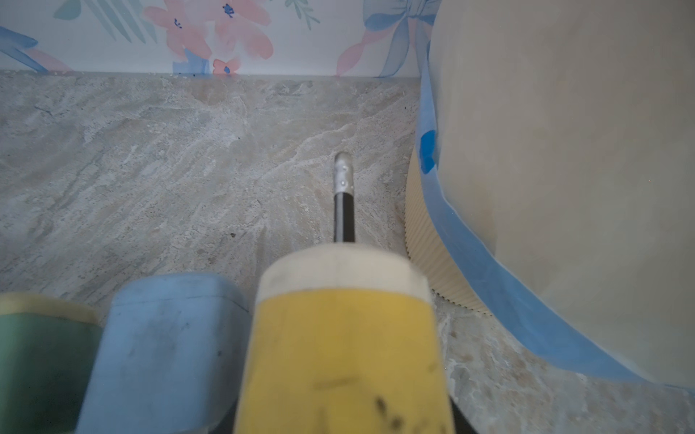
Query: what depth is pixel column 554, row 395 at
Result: 18.0 cm.
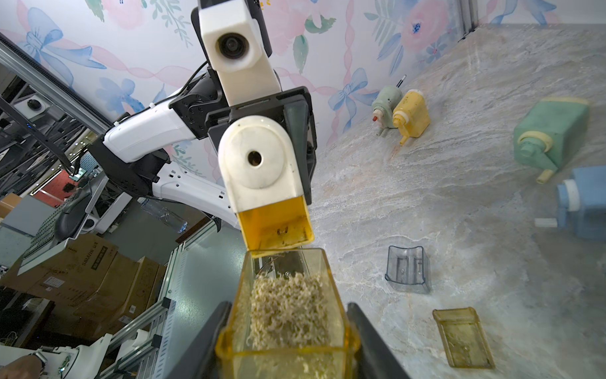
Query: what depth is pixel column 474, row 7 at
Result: 65.7 cm.
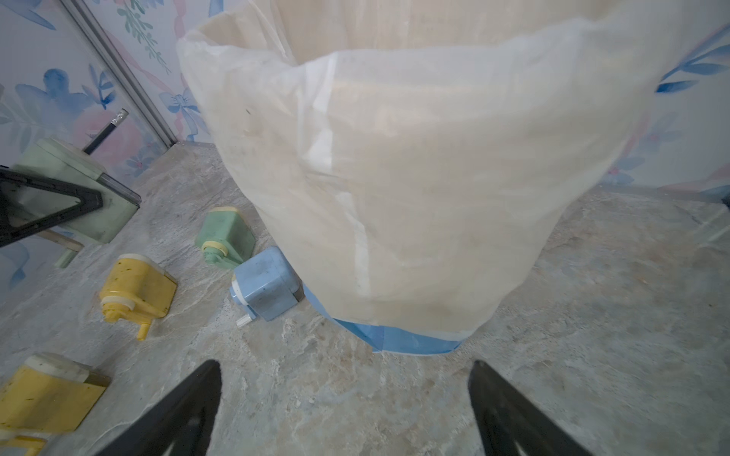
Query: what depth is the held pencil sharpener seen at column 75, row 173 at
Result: 23.8 cm.
